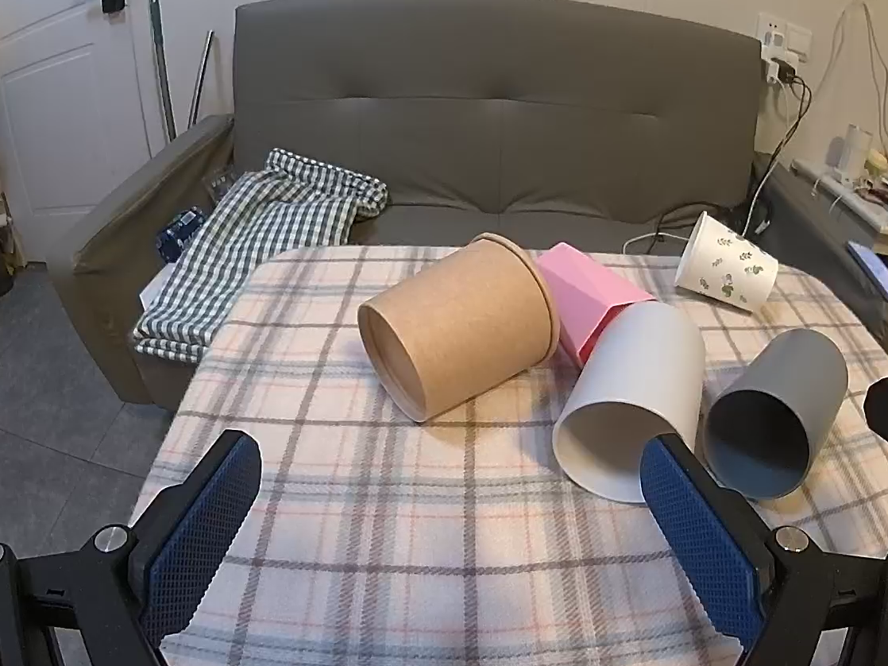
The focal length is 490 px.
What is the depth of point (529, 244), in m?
0.880
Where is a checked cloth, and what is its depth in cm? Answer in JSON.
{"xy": [301, 202], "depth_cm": 85.0}
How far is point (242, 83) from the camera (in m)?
0.922
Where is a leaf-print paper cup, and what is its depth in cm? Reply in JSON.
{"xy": [720, 263], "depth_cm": 35.9}
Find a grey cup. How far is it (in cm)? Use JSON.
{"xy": [769, 424], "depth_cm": 26.2}
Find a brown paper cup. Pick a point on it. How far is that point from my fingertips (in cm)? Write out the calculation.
Where the fingertips would meet: pixel (447, 427), depth ≈ 13.1 cm
Brown paper cup: pixel (473, 320), depth ≈ 25.2 cm
Ahead = object depth - fingertip depth = 25.2 - 13.1 = 12.1 cm
Right of the fingertips ≈ 1.3 cm
Down from the fingertips ≈ -2.4 cm
Straight-line distance = √(ahead² + right² + down²) = √(12.1² + 1.3² + (-2.4)²) = 12.4 cm
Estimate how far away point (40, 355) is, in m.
0.999
